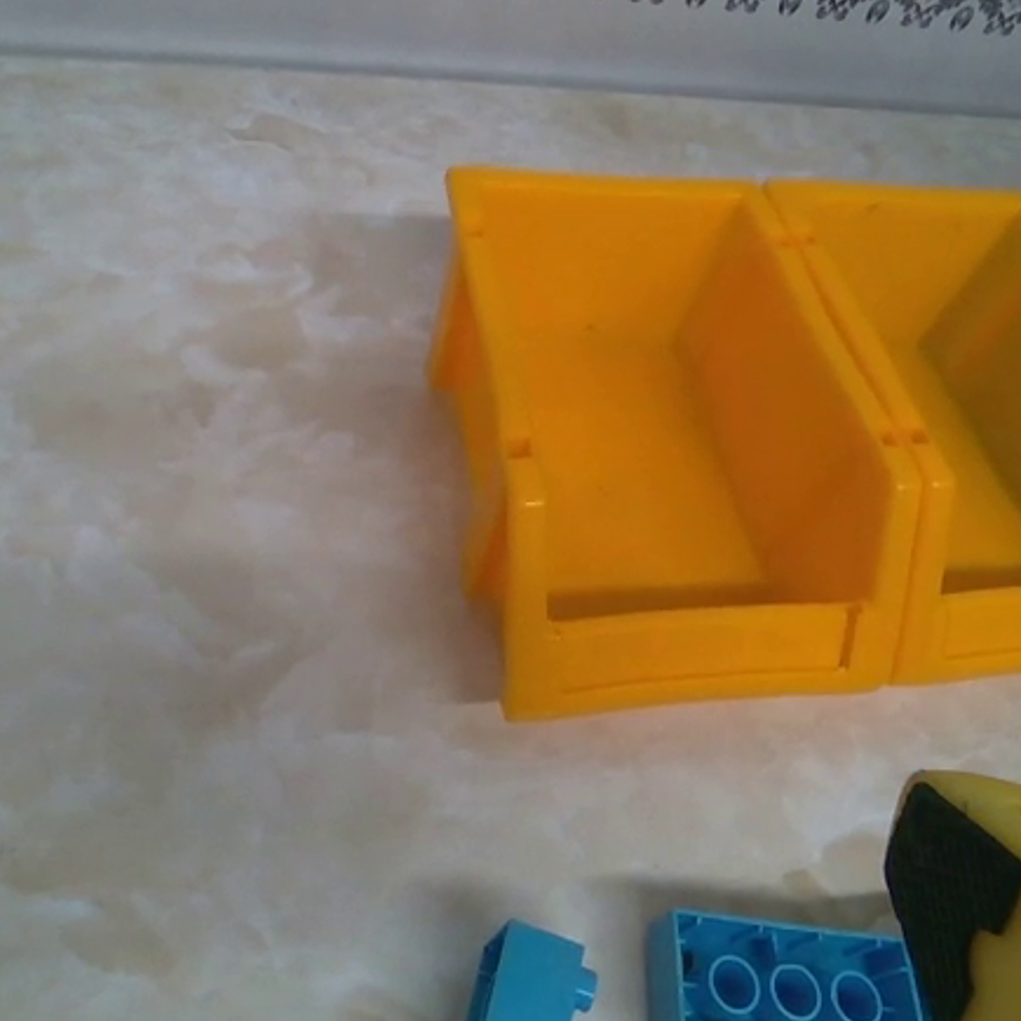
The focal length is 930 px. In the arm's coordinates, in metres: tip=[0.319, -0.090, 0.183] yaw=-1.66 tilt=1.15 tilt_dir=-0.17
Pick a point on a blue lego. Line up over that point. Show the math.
Blue lego: pixel (531, 984)
Spot straight below the gripper: below the picture
Error right in the picture: about 0.050 m
Error up in the picture: about 0.012 m
Picture right, in the arm's axes = (cos(yaw), sin(yaw)) = (cos(-1.66), sin(-1.66)) = (-0.089, -0.996)
Picture up, in the arm's axes = (-sin(yaw), cos(yaw)) = (0.996, -0.089)
Move = error right * picture right + error up * picture up = 0.050 * (-0.089, -0.996) + 0.012 * (0.996, -0.089) = (0.008, -0.051) m
Target = tip + move = (0.319, -0.090) + (0.008, -0.051) = (0.327, -0.141) m
Length of the move = sqrt(0.008^2 + (-0.051)^2) = 0.052 m
Lined up before moving (within 0.02 m)? 0.052 >= 0.02, so no
